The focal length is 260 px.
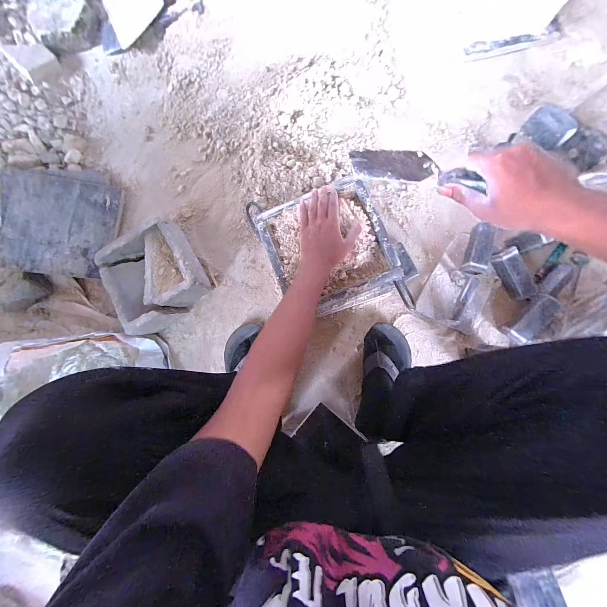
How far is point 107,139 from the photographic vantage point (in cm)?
73.7

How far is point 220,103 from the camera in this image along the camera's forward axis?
0.706 metres

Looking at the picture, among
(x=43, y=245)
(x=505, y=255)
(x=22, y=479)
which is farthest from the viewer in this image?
(x=43, y=245)

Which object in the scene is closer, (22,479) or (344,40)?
(22,479)

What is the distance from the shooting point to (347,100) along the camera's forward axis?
2.241ft

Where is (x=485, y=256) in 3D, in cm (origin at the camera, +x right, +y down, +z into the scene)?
(41.0, -10.5, 58.7)

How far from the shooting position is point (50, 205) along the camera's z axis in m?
0.672

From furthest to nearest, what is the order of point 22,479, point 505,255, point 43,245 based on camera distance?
point 43,245
point 505,255
point 22,479

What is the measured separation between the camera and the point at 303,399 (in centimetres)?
64.5

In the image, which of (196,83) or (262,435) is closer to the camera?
(262,435)

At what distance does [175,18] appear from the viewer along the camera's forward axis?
2.241ft

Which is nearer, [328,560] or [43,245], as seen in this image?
[328,560]

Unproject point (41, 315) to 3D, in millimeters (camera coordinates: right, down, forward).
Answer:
(-701, 32, 699)

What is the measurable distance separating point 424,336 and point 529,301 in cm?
22.7

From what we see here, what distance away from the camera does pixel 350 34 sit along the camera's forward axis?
0.696 m

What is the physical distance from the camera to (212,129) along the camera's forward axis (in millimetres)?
699

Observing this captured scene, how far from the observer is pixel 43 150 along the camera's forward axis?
70.8 centimetres

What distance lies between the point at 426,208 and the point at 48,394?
73.9 centimetres

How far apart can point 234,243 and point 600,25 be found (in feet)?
3.479

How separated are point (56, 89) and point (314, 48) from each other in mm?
726

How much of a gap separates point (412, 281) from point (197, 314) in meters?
0.544

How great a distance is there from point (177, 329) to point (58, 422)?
45.1cm

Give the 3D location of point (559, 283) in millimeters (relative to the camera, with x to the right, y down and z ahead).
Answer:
(583, -45, 594)
